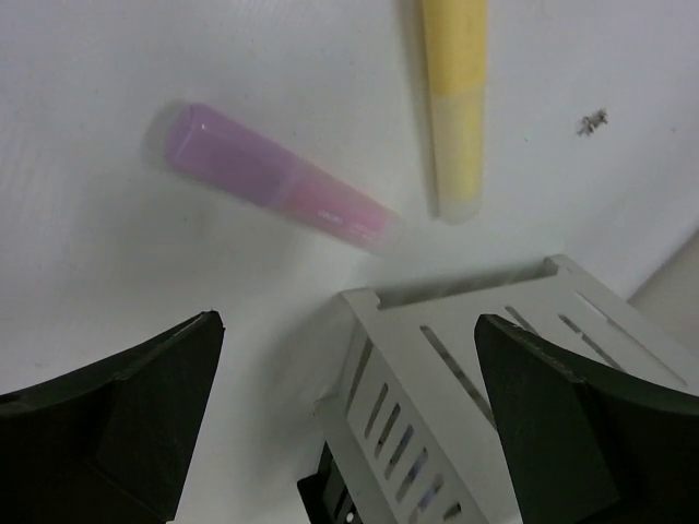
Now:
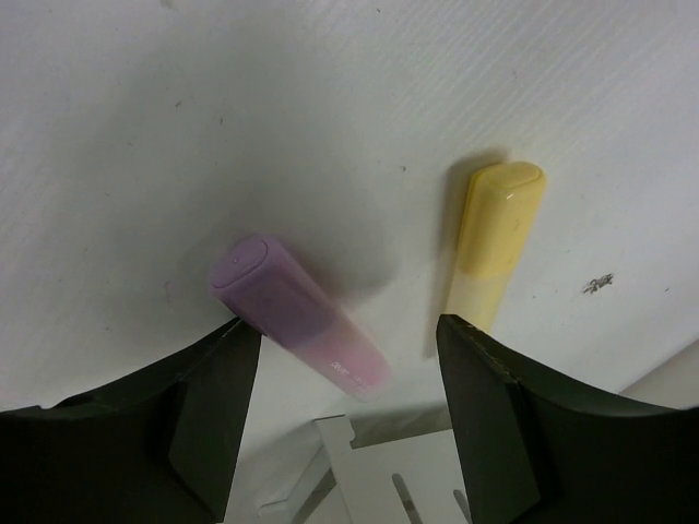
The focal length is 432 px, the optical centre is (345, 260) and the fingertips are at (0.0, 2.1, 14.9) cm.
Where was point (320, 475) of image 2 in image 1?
[361, 348]
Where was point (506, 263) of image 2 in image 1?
[472, 74]
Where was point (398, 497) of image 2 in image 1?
[433, 348]
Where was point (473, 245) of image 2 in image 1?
[436, 58]
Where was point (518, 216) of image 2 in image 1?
[467, 12]
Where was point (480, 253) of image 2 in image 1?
[444, 67]
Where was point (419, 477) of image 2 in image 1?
[454, 331]
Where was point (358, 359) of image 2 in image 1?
[349, 206]
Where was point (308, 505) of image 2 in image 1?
[356, 381]
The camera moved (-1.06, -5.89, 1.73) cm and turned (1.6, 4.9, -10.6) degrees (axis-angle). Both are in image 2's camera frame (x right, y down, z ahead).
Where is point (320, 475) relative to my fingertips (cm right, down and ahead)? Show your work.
In image 1: (361, 348)
Lens distortion: small
Without the rotation = (361, 348) rotated by (-1.6, -4.9, 10.6) degrees = (306, 359)
Shift in y = 359 - 475 = -116 px
Pixels from centre = 359 - 260 = 99 px
Depth = (focal length × move down - pixels from centre × move ahead) / shift = (432 × (-5.89) - 99 × 1.73) / (-116) = (-2544.48 - 171.27) / (-116) = -2715.75 / (-116) = 23.4 cm
Right of the camera ≈ -1.4 cm
Down from the camera ≈ 11.8 cm
Offset = (right, down, depth) - fingertips = (-1.4, 11.8, 23.4) - (0.0, 2.1, 14.9) = (-1.4, 9.7, 8.5) cm
Between the fingers? no
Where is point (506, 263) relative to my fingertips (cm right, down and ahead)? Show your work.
In image 1: (472, 74)
Lens distortion: small
Without the rotation = (472, 74) rotated by (-1.6, -4.9, 10.6) degrees = (461, 114)
Shift in y = 114 - 263 = -149 px
Pixels from centre = 114 - 260 = -146 px
Depth = (focal length × move down - pixels from centre × move ahead) / shift = (432 × (-5.89) - (-146) × 1.73) / (-149) = (-2544.48 - (-252.58)) / (-149) = -2291.9 / (-149) = 15.4 cm
Right of the camera = (x - centre x) × depth / focal length = (506 - 345) × 15.4 / 432 = 5.7 cm
Down from the camera = (y - centre y) × depth / focal length = (263 - 260) × 15.4 / 432 = 0.1 cm
Offset = (right, down, depth) - fingertips = (5.7, 0.1, 15.4) - (0.0, 2.1, 14.9) = (5.7, -2.0, 0.5) cm
Between the fingers? no
